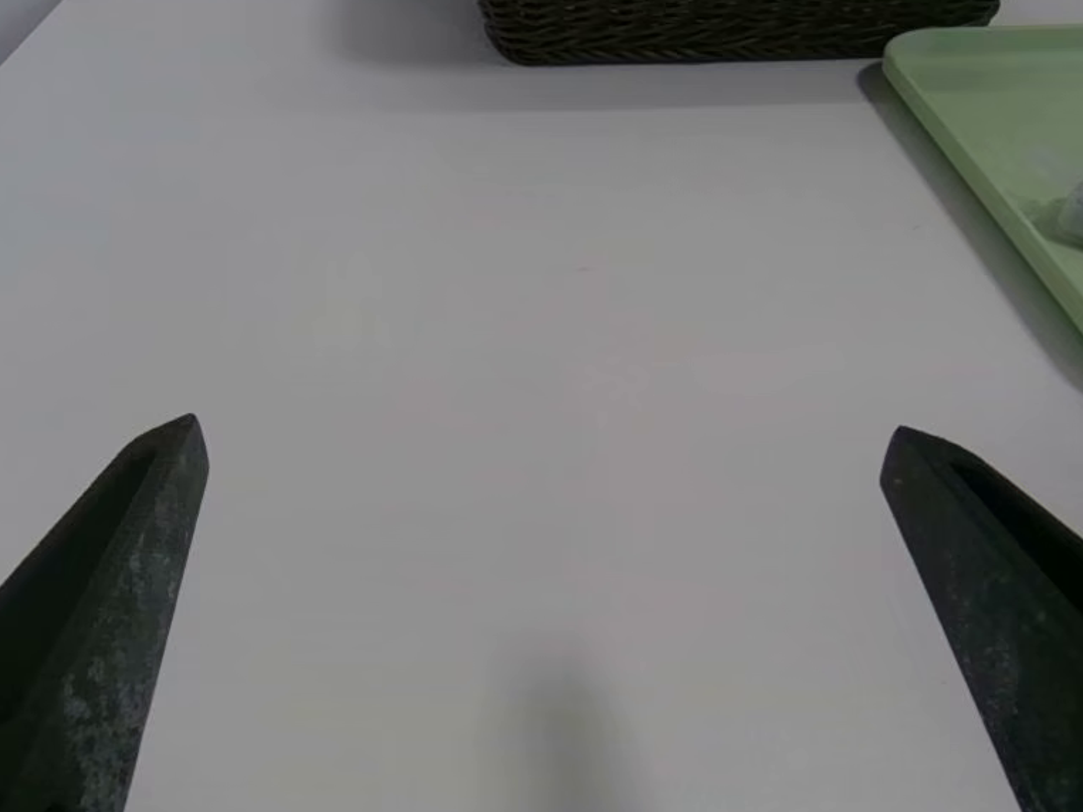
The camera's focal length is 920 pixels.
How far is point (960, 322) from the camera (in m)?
0.284
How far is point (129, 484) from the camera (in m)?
0.105
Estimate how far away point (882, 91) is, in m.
0.405
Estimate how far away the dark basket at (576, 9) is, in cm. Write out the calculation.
True size ≈ 23.4 cm
Edge pixels: (483, 10), (994, 10)
Apparent size = 994 − 483 = 511 px
Distance from the camera = focal length × true size ÷ apparent size = 920 × 23.4 ÷ 511 = 42.1 cm
